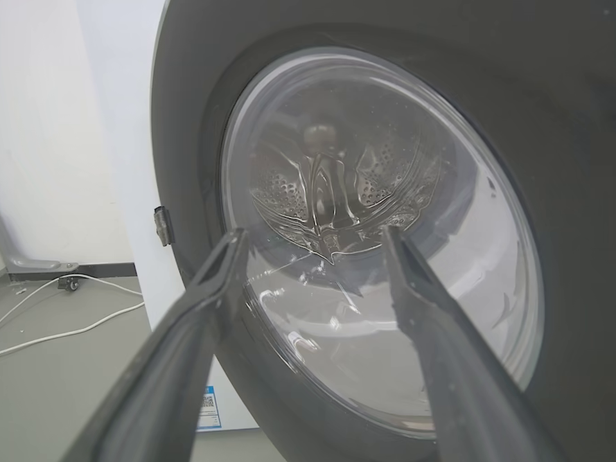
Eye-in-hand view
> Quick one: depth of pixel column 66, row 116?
919 millimeters
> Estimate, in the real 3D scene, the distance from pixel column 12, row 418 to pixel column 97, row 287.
459 millimeters
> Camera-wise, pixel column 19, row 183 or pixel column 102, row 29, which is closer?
pixel column 102, row 29
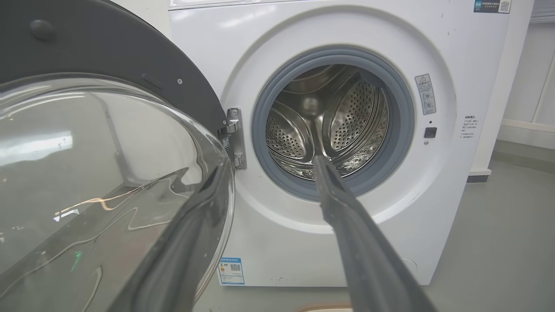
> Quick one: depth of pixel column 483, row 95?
395 millimeters
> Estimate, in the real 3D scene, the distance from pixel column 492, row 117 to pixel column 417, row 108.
969 millimeters
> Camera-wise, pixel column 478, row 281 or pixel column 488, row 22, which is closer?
pixel column 488, row 22
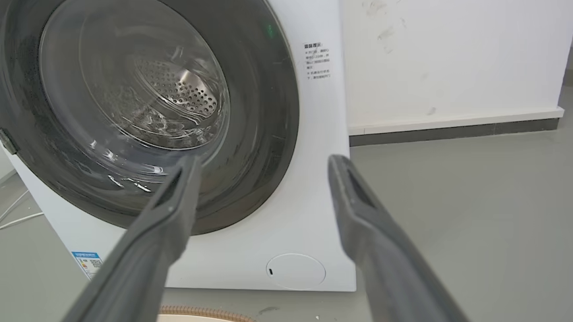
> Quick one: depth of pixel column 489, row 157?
998 millimeters
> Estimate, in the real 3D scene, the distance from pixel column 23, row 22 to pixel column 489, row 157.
1139 millimeters
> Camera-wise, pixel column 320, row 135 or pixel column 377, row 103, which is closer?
pixel column 320, row 135
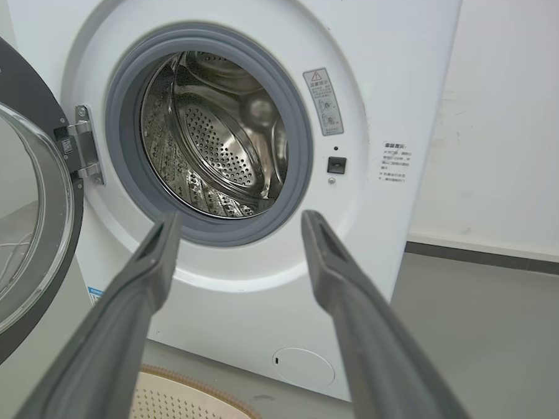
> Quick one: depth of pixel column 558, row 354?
755 millimeters
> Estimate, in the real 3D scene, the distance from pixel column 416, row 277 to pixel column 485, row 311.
180 millimeters
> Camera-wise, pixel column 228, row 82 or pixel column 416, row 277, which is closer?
pixel column 228, row 82
